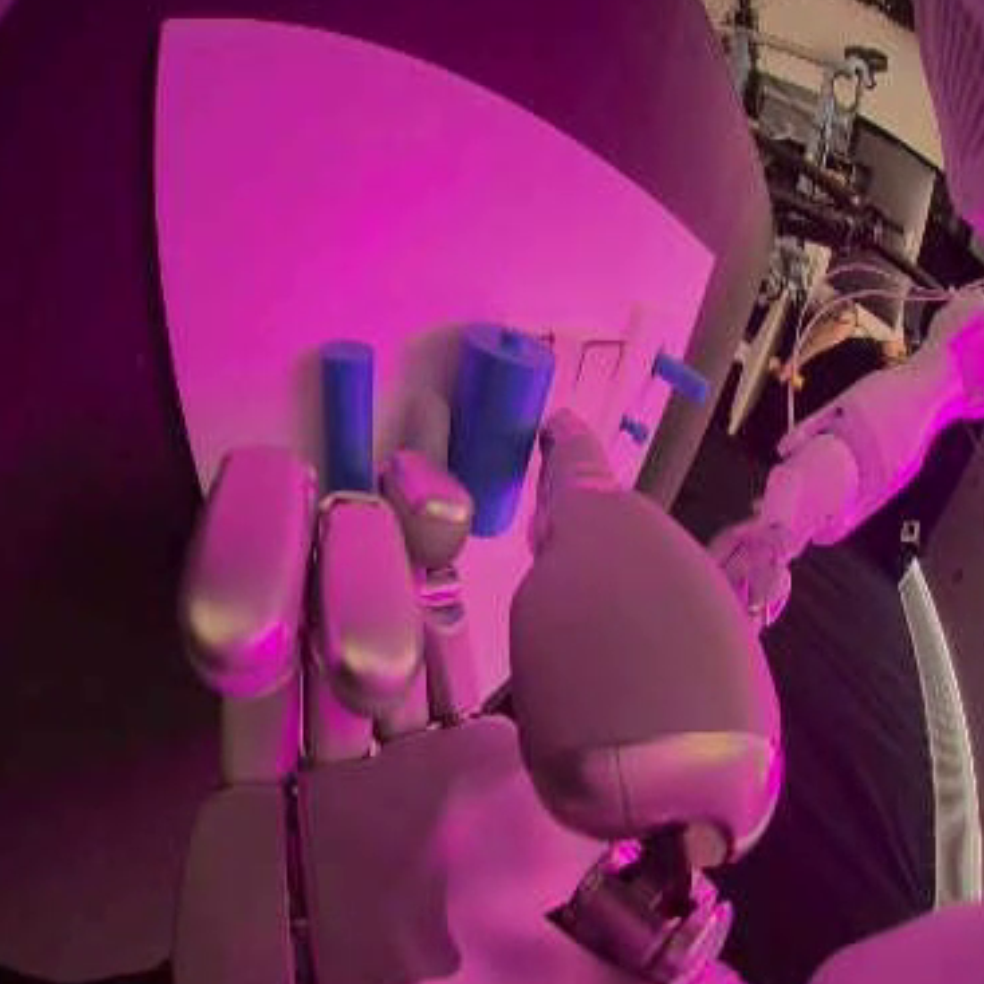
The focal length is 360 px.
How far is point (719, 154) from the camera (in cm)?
19.8
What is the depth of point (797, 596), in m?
1.297
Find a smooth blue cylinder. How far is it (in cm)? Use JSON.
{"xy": [502, 382], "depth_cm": 10.6}
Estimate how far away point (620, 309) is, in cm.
19.2
